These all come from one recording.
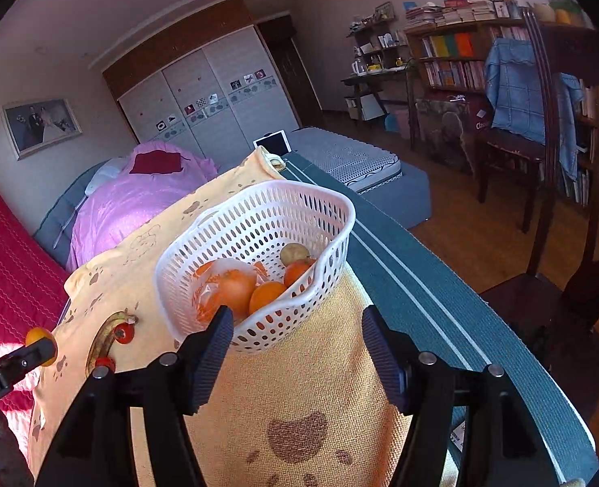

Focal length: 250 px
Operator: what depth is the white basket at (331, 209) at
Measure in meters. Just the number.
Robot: 0.21
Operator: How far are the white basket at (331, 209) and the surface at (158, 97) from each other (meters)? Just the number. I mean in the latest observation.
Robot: 4.01
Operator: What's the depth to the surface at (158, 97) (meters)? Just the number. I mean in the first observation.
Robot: 2.82
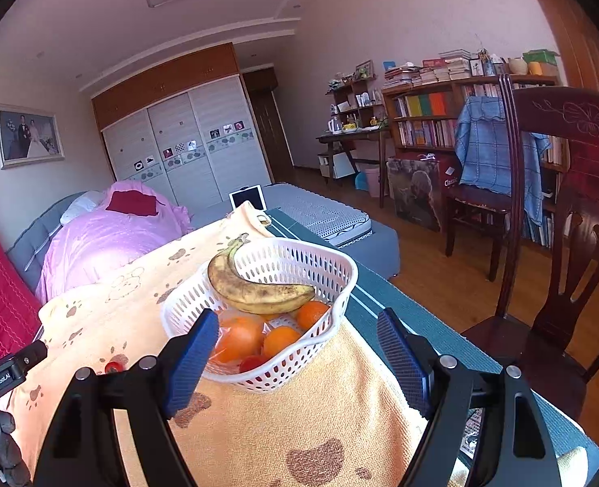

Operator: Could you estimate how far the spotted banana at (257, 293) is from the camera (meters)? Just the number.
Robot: 0.23
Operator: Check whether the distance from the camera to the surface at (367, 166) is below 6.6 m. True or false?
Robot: true
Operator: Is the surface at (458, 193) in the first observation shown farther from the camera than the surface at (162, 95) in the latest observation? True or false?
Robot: false
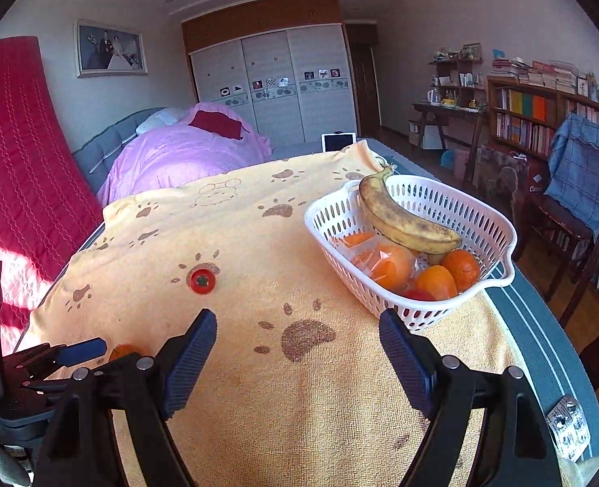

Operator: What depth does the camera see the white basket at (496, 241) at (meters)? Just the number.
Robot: 0.18
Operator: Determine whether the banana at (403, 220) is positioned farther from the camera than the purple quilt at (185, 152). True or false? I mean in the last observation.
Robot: false
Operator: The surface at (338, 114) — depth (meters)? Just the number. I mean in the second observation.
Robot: 2.88
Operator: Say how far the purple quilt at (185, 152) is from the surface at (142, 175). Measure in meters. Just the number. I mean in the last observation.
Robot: 0.26
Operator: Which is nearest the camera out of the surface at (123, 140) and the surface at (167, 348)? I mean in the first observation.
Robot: surface at (167, 348)
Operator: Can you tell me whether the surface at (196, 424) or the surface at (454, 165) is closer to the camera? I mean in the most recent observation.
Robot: surface at (196, 424)
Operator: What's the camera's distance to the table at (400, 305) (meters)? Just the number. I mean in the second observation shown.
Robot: 0.25
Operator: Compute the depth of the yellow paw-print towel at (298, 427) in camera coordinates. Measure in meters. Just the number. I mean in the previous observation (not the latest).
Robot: 0.16
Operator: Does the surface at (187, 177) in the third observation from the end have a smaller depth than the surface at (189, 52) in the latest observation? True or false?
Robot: true
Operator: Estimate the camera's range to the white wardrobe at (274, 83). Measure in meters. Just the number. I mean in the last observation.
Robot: 3.15
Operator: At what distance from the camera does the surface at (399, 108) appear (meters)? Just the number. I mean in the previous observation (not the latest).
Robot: 1.94
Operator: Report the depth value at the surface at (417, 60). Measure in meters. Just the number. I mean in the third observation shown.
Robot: 2.63
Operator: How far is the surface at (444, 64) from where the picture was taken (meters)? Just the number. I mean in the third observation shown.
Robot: 2.01
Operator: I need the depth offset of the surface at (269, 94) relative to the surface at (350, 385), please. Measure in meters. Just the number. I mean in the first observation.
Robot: 3.11
